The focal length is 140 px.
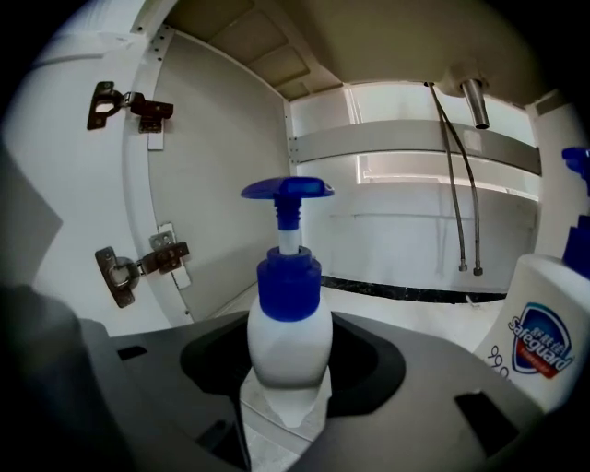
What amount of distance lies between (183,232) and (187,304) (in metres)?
0.107

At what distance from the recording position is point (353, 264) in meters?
0.454

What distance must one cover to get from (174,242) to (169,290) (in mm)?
63

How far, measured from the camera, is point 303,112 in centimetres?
36.3

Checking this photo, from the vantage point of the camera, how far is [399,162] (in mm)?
356

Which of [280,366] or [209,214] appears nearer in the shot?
[280,366]

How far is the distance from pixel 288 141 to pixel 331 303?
1.461 ft

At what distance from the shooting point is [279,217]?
0.071 metres

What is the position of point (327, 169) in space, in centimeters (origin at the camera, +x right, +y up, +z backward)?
(10.2, 22.1, -40.4)

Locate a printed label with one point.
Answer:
[536, 336]

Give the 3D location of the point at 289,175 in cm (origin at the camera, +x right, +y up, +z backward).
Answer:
(-1.5, 19.5, -40.2)

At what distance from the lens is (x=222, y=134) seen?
7.64 inches

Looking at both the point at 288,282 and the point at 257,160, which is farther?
the point at 257,160

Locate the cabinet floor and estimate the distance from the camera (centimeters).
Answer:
[398, 315], 16.4 centimeters

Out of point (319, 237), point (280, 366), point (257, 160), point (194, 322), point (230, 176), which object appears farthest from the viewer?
point (319, 237)

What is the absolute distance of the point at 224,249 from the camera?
22.9cm

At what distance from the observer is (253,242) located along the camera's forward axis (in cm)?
29.3

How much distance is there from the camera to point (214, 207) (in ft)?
0.672

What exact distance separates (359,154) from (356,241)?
0.860 ft
